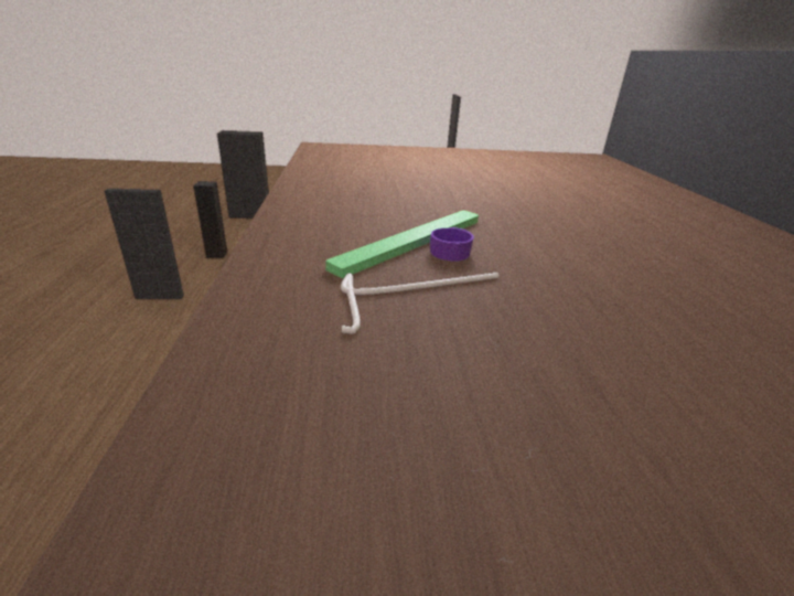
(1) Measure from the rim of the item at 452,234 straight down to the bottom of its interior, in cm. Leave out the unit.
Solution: 2.0
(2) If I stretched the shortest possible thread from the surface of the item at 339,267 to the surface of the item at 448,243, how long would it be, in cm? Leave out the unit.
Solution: 1.3
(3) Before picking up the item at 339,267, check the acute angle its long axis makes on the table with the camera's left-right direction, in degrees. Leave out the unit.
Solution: 48
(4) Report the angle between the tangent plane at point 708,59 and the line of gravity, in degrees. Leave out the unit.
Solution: 0
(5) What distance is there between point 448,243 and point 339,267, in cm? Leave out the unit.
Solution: 14.9
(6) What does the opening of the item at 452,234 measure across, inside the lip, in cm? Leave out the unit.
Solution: 5.3
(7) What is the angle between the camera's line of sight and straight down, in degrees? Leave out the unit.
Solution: 60
